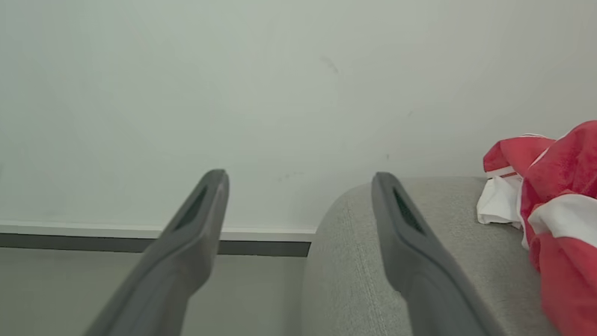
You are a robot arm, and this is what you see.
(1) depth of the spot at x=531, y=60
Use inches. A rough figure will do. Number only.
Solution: 25
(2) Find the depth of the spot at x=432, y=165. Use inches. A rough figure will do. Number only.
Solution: 29
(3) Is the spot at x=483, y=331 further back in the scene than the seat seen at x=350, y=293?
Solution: No.
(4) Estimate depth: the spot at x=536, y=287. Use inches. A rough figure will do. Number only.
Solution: 11
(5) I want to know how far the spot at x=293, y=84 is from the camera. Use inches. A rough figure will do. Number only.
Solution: 25
